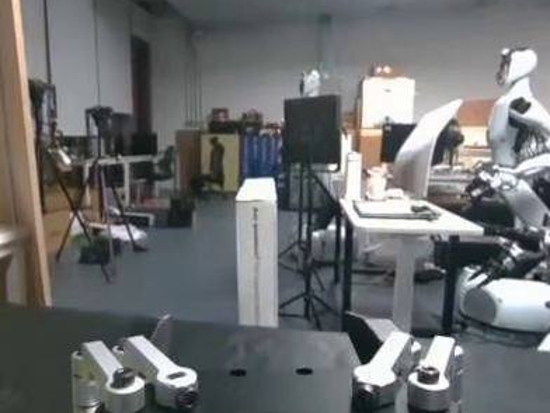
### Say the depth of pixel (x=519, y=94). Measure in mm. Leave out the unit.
2584

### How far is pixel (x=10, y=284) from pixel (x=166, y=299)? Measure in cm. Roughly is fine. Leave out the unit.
175

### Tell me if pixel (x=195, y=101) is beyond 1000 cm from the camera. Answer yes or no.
no

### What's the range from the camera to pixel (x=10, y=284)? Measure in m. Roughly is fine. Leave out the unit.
1.30

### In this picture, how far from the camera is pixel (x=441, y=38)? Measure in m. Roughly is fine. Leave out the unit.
7.92

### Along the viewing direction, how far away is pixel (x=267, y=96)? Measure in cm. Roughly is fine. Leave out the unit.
804

